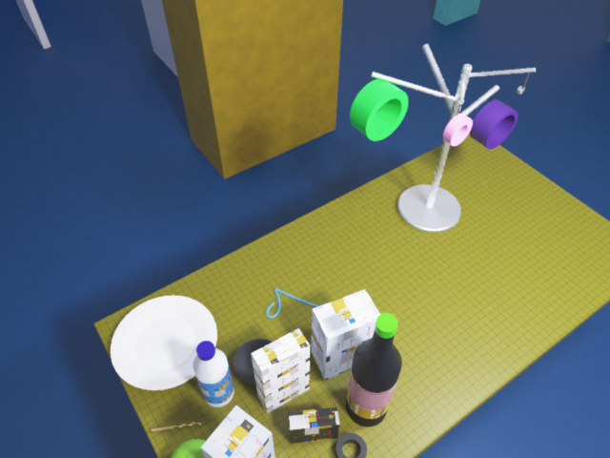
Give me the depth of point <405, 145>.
around 2.39 meters
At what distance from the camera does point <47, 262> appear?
around 1.94 meters
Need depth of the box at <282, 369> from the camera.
around 0.83 meters
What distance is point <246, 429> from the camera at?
around 0.70 meters
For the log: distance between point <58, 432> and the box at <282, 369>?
around 1.06 meters
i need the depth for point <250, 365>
around 0.98 meters
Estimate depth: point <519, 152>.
around 2.36 meters
